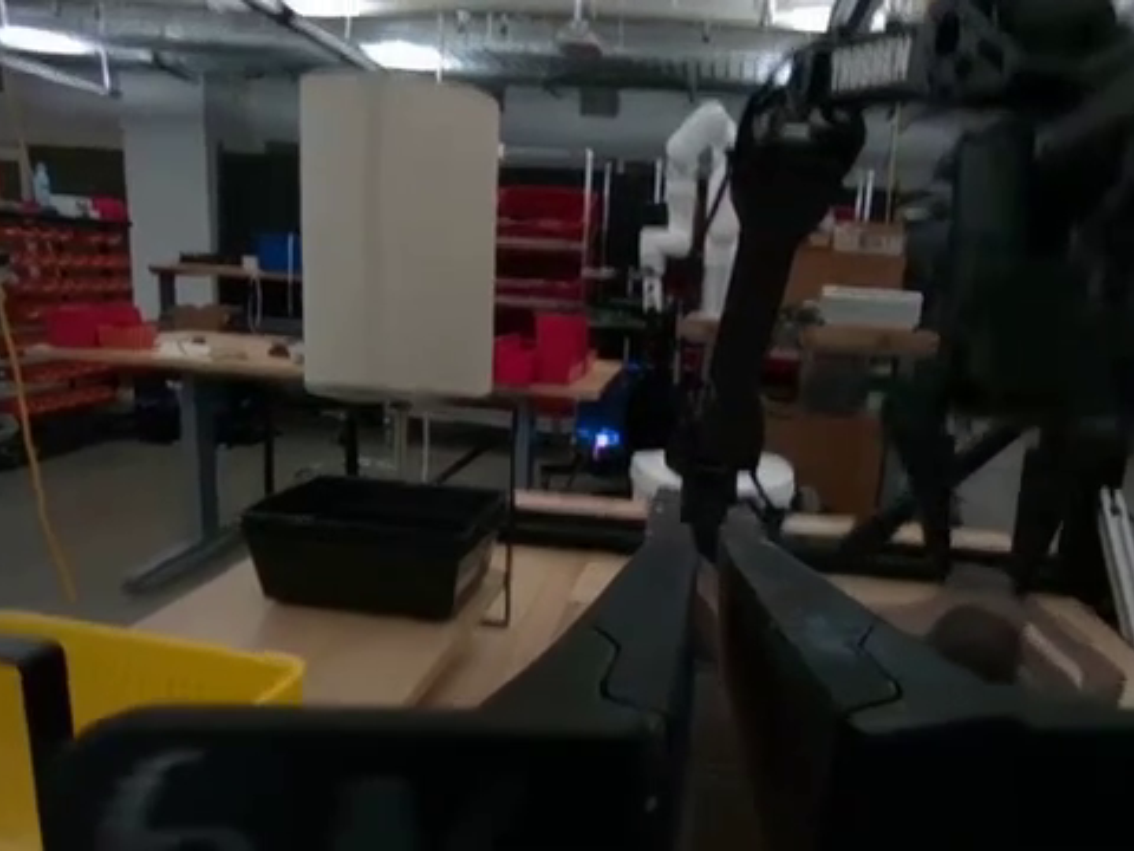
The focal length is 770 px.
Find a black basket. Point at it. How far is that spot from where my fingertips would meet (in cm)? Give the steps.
Where the fingertips would meet: pixel (719, 568), depth ≈ 11.0 cm
Black basket: pixel (367, 544), depth ≈ 54.9 cm
Ahead = object depth - fingertip depth = 54.9 - 11.0 = 43.9 cm
Right of the fingertips ≈ -21.3 cm
Down from the fingertips ≈ 6.0 cm
Straight-line distance = √(ahead² + right² + down²) = √(43.9² + (-21.3)² + 6.0²) = 49.2 cm
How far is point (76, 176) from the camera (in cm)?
468.1
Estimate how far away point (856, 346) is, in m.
2.176
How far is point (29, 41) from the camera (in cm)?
435.1
